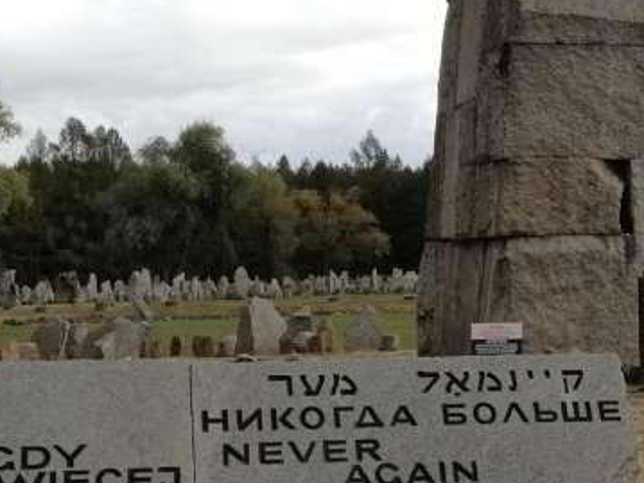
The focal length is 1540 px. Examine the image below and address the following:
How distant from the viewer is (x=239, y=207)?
5082 centimetres

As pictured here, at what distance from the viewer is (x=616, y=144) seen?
344 inches

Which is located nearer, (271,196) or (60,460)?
(60,460)

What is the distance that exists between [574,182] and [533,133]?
14.4 inches

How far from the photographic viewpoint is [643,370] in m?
8.75

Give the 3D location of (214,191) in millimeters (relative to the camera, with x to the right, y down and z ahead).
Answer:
(-3439, -1672, 51390)

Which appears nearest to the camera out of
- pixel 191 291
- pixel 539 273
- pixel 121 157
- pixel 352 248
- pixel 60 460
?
pixel 60 460

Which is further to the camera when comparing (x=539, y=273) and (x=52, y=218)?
(x=52, y=218)

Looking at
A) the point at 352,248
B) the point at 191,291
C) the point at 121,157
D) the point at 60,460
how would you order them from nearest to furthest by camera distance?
the point at 60,460 → the point at 191,291 → the point at 352,248 → the point at 121,157

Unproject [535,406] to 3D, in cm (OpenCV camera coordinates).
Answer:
(62, 48, 449)

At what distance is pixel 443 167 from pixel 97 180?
4911 centimetres

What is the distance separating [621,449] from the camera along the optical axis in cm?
445

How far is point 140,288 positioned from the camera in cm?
3242

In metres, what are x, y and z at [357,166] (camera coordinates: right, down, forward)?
(1.57, -3.26, 67.01)

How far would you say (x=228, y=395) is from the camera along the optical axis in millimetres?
4393

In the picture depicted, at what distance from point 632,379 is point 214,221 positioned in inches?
1691

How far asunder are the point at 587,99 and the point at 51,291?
27.4m

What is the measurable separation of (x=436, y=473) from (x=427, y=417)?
0.56 ft

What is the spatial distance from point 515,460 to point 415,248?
5000 centimetres

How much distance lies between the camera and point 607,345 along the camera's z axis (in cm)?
873

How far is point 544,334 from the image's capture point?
8.60 meters

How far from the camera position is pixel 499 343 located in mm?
4888

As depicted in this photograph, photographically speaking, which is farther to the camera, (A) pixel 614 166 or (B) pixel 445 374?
(A) pixel 614 166
